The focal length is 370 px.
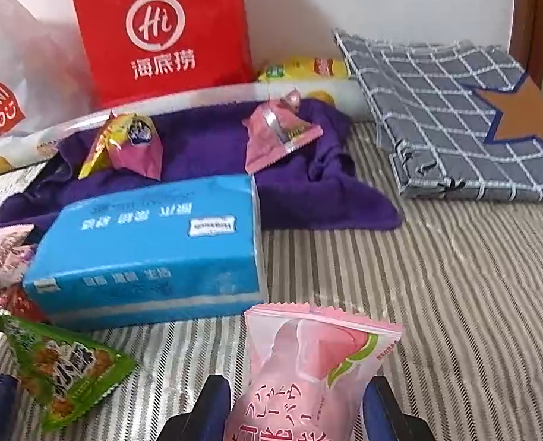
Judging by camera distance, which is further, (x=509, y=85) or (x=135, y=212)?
(x=509, y=85)

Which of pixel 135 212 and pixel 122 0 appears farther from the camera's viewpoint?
pixel 122 0

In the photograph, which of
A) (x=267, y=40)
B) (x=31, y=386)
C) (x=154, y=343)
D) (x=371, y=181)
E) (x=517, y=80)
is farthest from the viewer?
(x=267, y=40)

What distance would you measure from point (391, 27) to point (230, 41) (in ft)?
0.89

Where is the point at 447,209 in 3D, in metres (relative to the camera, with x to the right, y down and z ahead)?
(0.156, -0.015, 0.302)

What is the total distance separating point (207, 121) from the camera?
1.455 feet

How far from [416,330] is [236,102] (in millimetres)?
345

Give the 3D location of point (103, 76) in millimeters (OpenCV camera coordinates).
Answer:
(-247, -224, 476)

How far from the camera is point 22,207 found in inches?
12.84

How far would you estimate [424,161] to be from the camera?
30.0 cm

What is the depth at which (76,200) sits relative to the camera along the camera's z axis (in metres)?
0.37

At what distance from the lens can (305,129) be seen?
35.1 centimetres

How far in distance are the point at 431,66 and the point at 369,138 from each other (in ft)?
0.55

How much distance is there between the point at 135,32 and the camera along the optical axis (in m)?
0.44

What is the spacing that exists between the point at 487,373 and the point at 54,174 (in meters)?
0.47

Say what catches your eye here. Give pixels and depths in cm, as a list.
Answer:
- green packet (63, 369): 17.1 cm
- checked cloth (461, 119): 37.2 cm
- blue tissue box (153, 250): 20.0 cm
- purple towel (200, 161): 39.1 cm
- red paper bag (164, 42): 44.6 cm
- pink peach-flavour packet (308, 411): 8.7 cm

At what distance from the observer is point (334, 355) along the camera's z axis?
98 mm

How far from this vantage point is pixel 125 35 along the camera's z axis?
43.8 cm
